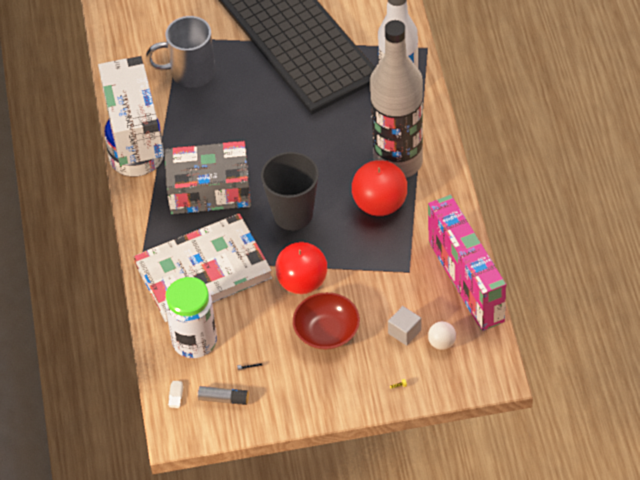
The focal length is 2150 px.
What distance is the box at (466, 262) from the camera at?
3.06 m.
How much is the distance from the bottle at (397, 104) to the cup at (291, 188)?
0.22 m.
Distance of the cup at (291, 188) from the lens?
3.24 m.
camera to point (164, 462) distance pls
3.00 m.
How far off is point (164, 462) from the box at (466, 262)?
0.51 m.
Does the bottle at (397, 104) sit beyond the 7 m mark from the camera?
No.
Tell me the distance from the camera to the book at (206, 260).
3.17 m.
